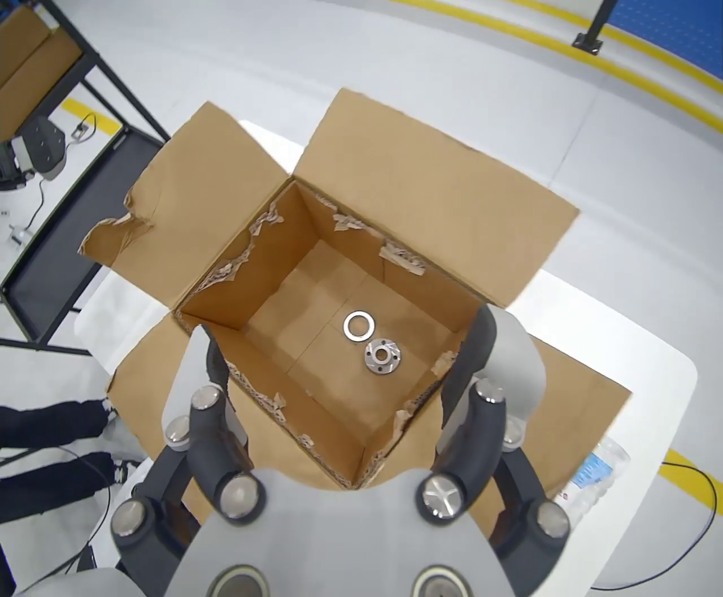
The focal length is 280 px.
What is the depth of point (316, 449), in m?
0.283
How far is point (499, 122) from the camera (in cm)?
127.4
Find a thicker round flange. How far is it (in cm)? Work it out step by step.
Pixel: (380, 356)
Edges: (364, 356), (400, 356)
Size in the image = 400 - 364 = 36 px
Real size ≈ 5.6 cm
Distance from the camera = focal length · real size / size in the image = 280 · 5.6 / 36 = 43.6 cm
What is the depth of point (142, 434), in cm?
28.9
